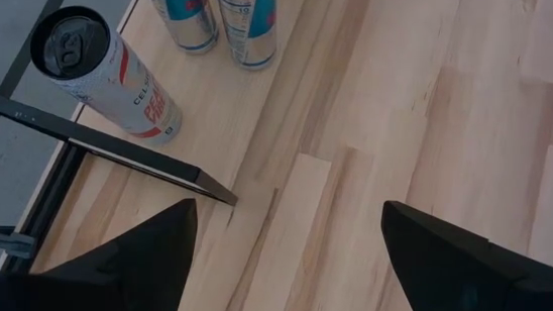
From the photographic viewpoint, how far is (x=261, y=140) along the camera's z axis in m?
0.399

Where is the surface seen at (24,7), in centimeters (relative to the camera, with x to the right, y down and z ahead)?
(-114.6, -67.2, 145.5)

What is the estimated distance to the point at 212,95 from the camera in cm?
36.7

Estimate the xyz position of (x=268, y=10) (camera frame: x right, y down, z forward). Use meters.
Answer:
(-0.007, -0.126, 0.285)

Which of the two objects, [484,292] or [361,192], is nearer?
[484,292]

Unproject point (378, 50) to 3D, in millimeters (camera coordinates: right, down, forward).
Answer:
(131, -134, 424)

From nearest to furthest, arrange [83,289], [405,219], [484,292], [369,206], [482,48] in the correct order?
[83,289]
[484,292]
[405,219]
[369,206]
[482,48]

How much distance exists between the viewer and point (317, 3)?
444 mm

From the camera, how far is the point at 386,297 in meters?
0.353

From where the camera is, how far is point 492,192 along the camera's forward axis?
378 millimetres

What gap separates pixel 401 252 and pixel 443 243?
0.020 m

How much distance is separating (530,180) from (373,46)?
0.242 metres

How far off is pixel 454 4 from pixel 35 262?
2.022 ft

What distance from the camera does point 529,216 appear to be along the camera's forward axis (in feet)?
1.214

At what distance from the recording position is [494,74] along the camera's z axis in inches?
16.26

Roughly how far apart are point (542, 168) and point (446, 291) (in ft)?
1.333

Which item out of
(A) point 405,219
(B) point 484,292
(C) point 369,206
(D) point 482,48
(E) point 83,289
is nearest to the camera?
(E) point 83,289

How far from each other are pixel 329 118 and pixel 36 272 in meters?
0.391

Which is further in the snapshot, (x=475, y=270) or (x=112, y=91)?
(x=112, y=91)

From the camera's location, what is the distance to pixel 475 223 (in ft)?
1.213

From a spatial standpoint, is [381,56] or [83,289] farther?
[381,56]

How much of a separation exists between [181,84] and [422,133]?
29.0 cm

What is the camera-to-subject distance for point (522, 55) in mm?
418
